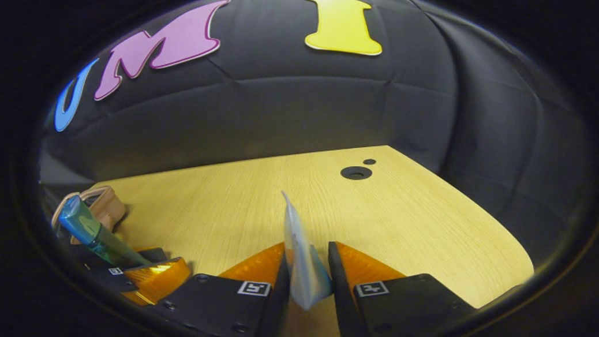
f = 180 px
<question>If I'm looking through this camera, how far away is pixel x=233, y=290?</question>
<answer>roughly 0.057 metres</answer>
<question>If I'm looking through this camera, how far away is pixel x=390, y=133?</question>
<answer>roughly 0.442 metres</answer>
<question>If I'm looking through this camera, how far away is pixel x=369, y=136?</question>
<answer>roughly 0.447 metres</answer>
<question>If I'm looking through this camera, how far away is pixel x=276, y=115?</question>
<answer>roughly 0.387 metres</answer>
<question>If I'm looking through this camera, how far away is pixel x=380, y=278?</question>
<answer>roughly 0.071 metres</answer>
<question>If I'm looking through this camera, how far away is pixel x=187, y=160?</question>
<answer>roughly 0.434 metres</answer>
